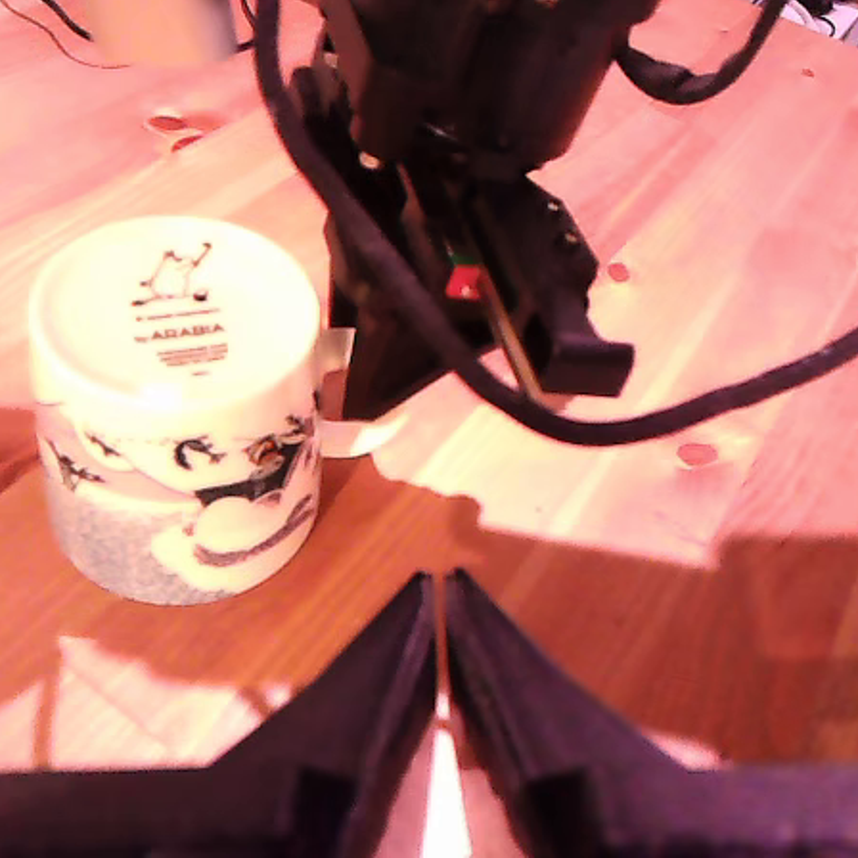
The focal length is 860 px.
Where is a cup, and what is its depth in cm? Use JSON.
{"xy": [177, 420], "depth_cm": 19.8}
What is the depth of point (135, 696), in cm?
23.2
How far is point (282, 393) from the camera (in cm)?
21.0
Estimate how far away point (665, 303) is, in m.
0.38
